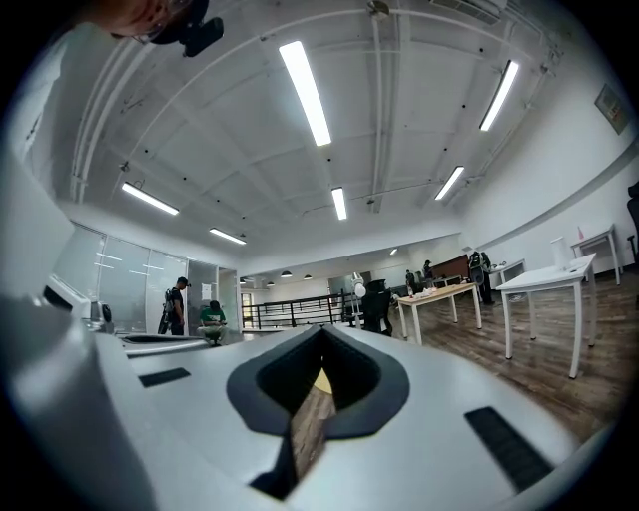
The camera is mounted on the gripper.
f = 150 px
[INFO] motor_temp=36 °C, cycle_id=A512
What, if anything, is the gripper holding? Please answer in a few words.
Nothing; it is empty.

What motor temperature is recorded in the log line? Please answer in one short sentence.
The recorded motor temperature is 36 °C.

If you stretched a string from the lamp @ (359, 290) straight to pixel (226, 296), how long would it be?
approximately 5.77 m

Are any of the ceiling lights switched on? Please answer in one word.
Yes

Out of pixel (424, 177) and pixel (249, 165), which is closer in?
pixel (249, 165)

Of the two, the lamp @ (359, 290) and pixel (226, 296), which one is farther back?
pixel (226, 296)

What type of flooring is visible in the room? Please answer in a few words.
Brown wood-look flooring

